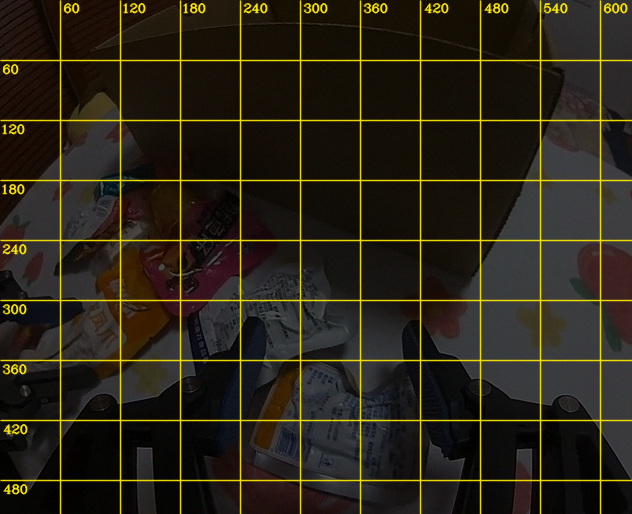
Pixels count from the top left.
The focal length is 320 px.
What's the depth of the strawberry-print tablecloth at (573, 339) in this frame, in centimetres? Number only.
12.8
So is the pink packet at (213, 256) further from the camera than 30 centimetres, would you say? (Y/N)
N
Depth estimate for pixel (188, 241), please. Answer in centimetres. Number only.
17.0
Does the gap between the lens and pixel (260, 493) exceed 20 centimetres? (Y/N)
N
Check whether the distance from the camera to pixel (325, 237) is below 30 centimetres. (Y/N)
Y
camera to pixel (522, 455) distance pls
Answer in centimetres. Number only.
10.4
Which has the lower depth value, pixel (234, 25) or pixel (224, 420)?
pixel (224, 420)
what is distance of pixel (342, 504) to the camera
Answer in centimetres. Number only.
10.7
